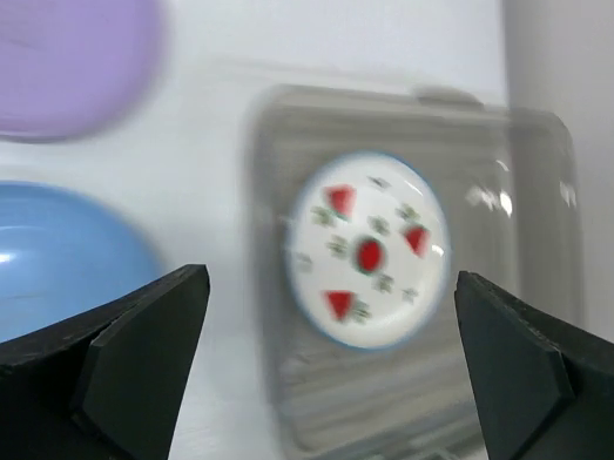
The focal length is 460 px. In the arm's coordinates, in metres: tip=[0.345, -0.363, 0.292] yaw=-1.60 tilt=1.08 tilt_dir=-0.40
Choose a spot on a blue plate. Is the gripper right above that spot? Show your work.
Blue plate: at (54, 256)
Where the gripper would land: (150, 270)
Error right in the picture ≈ -0.068 m
Error up in the picture ≈ 0.010 m
Picture right, in the arm's axes = (cos(yaw), sin(yaw)) = (cos(-1.60), sin(-1.60)) = (-0.029, -1.000)
Picture up, in the arm's axes = (-sin(yaw), cos(yaw)) = (1.000, -0.029)
Move = error right * picture right + error up * picture up = -0.068 * (-0.029, -1.000) + 0.010 * (1.000, -0.029) = (0.012, 0.068) m
Goal = tip + move = (0.345, -0.363) + (0.012, 0.068) = (0.357, -0.295) m
Distance to move = sqrt(0.012^2 + 0.068^2) = 0.069 m
Lined up (within 0.02 m)? 0.069 >= 0.02, so no
